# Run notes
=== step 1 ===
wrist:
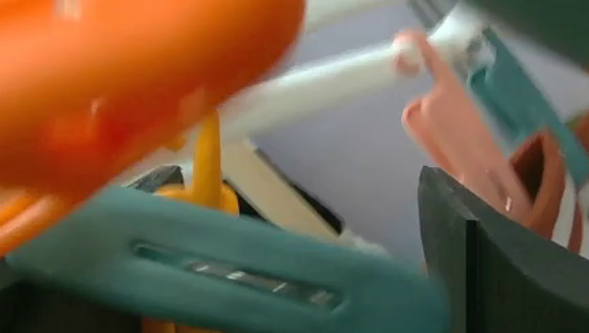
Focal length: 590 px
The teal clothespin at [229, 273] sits 8.2 cm from the camera.
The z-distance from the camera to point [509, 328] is 8.0 cm.
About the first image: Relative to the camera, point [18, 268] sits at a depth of 8.1 cm.
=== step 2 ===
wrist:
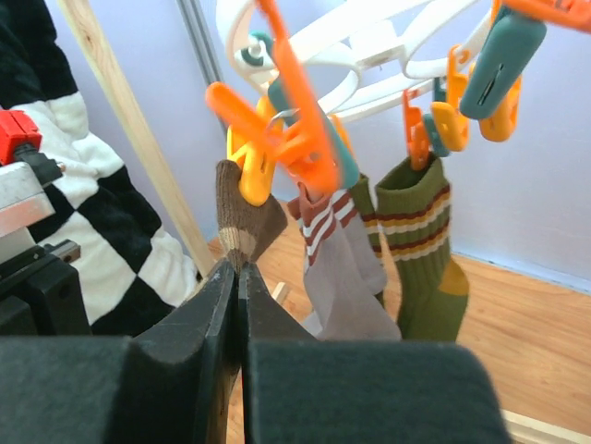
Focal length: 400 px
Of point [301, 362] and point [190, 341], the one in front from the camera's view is point [301, 362].
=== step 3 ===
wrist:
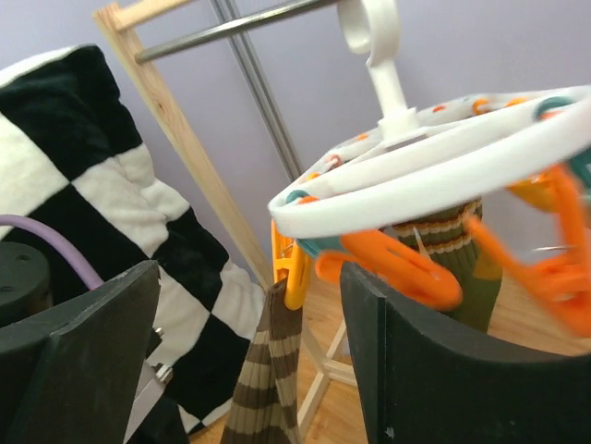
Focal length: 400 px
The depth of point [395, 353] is 9.2 cm.
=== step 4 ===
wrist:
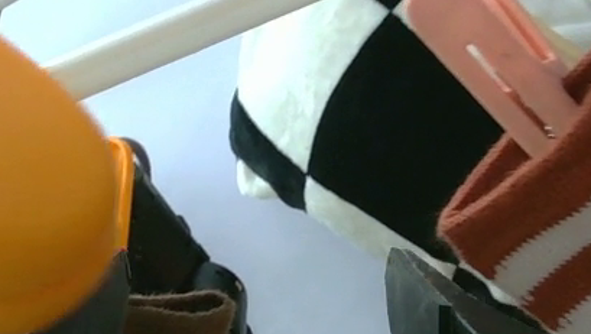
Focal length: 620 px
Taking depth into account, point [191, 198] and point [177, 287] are 51.7 cm apart.
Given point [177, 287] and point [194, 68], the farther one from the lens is point [194, 68].
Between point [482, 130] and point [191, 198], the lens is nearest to point [482, 130].
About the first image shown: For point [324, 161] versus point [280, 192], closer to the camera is point [280, 192].
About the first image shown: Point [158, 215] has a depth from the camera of 8.1 cm.
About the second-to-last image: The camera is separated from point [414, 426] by 8.1 cm.
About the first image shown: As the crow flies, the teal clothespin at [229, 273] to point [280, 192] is 31.0 cm.
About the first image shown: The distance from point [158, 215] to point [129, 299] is 1.2 cm.
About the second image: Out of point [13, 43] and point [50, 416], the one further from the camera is point [13, 43].
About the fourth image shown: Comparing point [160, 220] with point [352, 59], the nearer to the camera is point [160, 220].
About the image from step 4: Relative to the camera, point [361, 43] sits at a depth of 45.8 cm.
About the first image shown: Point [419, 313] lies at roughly 8.4 cm from the camera.
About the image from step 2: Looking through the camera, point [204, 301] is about 10.0 cm away.
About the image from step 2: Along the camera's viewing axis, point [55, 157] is 48.0 cm out.
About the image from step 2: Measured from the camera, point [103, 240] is 53.9 cm away.
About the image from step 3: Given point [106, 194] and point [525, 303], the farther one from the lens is point [525, 303].
